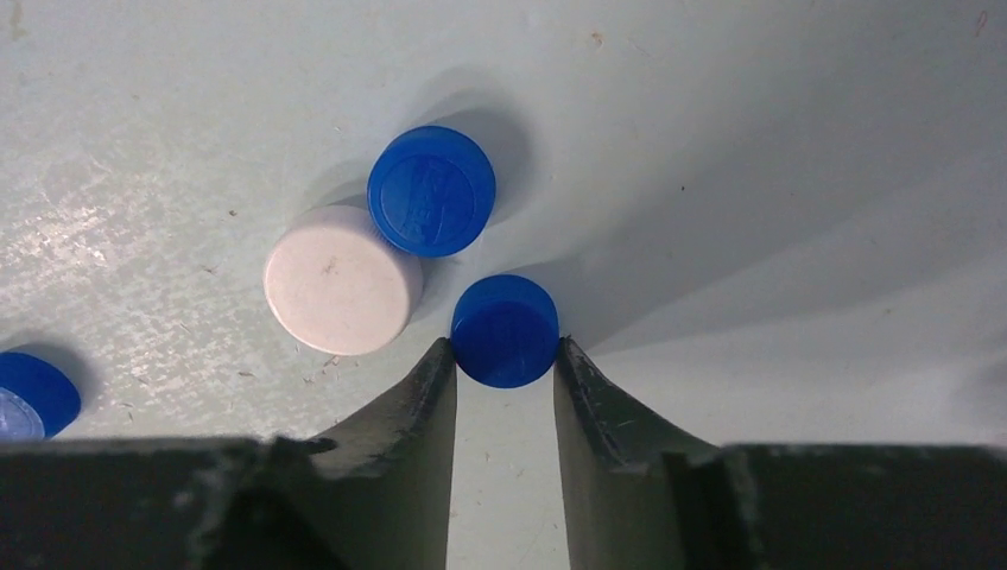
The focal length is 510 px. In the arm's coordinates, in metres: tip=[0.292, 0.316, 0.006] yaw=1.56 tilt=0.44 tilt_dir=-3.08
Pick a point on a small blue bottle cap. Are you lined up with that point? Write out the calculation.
Small blue bottle cap: pixel (39, 398)
Where the gripper would land: (505, 347)
Offset right in the image ≈ -0.143 m
Offset up in the image ≈ -0.015 m
Image right, in the arm's axes = (cos(yaw), sin(yaw)) = (cos(1.56), sin(1.56)) = (0.011, 1.000)
Image up, in the arm's axes = (-sin(yaw), cos(yaw)) = (-1.000, 0.011)
Move = offset right × image right + offset up × image up = -0.143 × (0.011, 1.000) + (-0.015) × (-1.000, 0.011) = (0.013, -0.143) m
Target = tip + move = (0.292, 0.316) + (0.013, -0.143) = (0.305, 0.173) m
Length of the move = √(0.013² + (-0.143)²) = 0.144 m
Lined up (within 0.02 m)? 0.144 ≥ 0.02, so no
